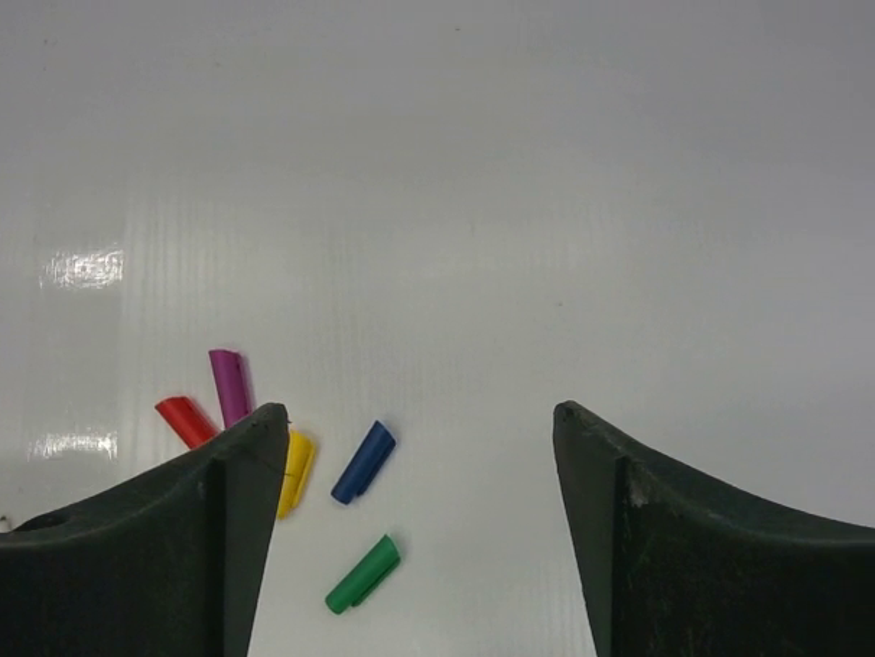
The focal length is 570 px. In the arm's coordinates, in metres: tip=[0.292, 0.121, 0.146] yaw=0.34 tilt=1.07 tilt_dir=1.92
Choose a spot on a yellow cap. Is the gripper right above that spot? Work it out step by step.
Yellow cap: at (301, 455)
Going straight down, the gripper lands at: (429, 434)
Error right in the image ≈ -0.061 m
Error up in the image ≈ -0.010 m
Image right, in the arm's axes = (cos(yaw), sin(yaw)) = (cos(0.34), sin(0.34)) = (0.943, 0.333)
Image up, in the arm's axes = (-sin(yaw), cos(yaw)) = (-0.333, 0.943)
Move = error right · image right + error up · image up = -0.061 · (0.943, 0.333) + (-0.010) · (-0.333, 0.943) = (-0.054, -0.030) m
New position = tip + move = (0.292, 0.121) + (-0.054, -0.030) = (0.238, 0.091) m
Distance to move = √((-0.054)² + (-0.030)²) = 0.062 m
Lined up (within 0.02 m)? 0.062 ≥ 0.02, so no
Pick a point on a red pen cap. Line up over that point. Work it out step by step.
Red pen cap: at (185, 418)
Going straight down, the gripper lands at: (429, 434)
Error right in the image ≈ -0.118 m
Error up in the image ≈ 0.008 m
Image right, in the arm's axes = (cos(yaw), sin(yaw)) = (cos(0.34), sin(0.34)) = (0.943, 0.333)
Image up, in the arm's axes = (-sin(yaw), cos(yaw)) = (-0.333, 0.943)
Move = error right · image right + error up · image up = -0.118 · (0.943, 0.333) + 0.008 · (-0.333, 0.943) = (-0.114, -0.032) m
New position = tip + move = (0.292, 0.121) + (-0.114, -0.032) = (0.178, 0.089) m
Distance to move = √((-0.114)² + (-0.032)²) = 0.118 m
Lined up before the move (within 0.02 m)? 0.118 ≥ 0.02, so no
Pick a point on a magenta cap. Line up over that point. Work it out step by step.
Magenta cap: at (227, 361)
Going straight down, the gripper lands at: (429, 434)
Error right in the image ≈ -0.098 m
Error up in the image ≈ 0.036 m
Image right, in the arm's axes = (cos(yaw), sin(yaw)) = (cos(0.34), sin(0.34)) = (0.943, 0.333)
Image up, in the arm's axes = (-sin(yaw), cos(yaw)) = (-0.333, 0.943)
Move = error right · image right + error up · image up = -0.098 · (0.943, 0.333) + 0.036 · (-0.333, 0.943) = (-0.104, 0.001) m
New position = tip + move = (0.292, 0.121) + (-0.104, 0.001) = (0.188, 0.122) m
Distance to move = √((-0.104)² + 0.001²) = 0.104 m
Lined up before the move (within 0.02 m)? 0.104 ≥ 0.02, so no
